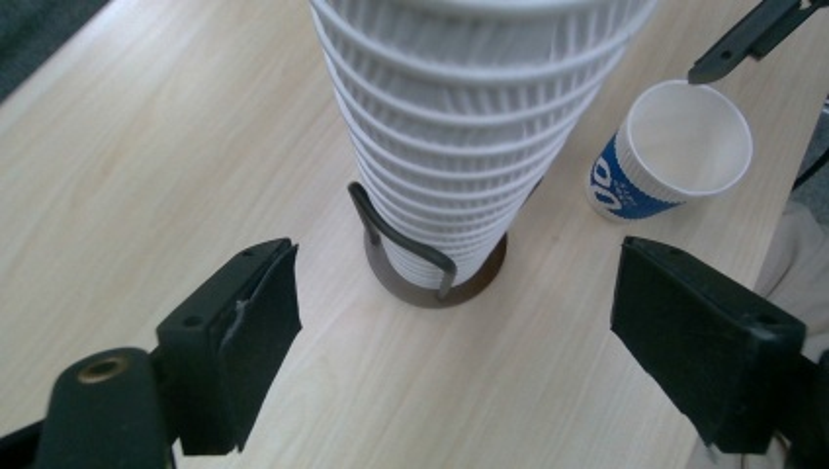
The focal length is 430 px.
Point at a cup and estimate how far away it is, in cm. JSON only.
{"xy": [644, 174], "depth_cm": 25.9}
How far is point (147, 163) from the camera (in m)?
0.344
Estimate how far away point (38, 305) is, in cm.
31.1
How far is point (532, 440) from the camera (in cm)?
29.4
